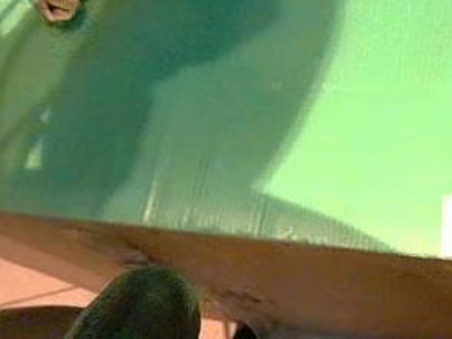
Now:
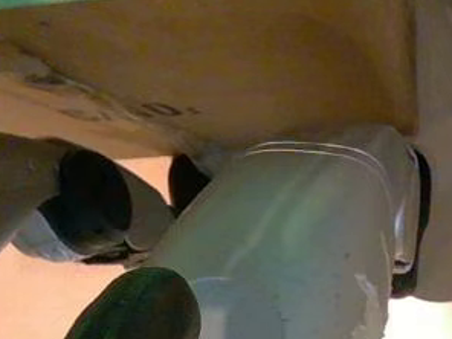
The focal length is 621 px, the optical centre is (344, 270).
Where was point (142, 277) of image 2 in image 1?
on the gripper
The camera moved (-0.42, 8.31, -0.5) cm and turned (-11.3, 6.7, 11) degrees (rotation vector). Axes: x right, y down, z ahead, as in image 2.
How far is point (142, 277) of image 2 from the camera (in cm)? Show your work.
Same point in image 1: it moves with the camera, so can't triangulate
Depth by eye ≈ 9.4 cm
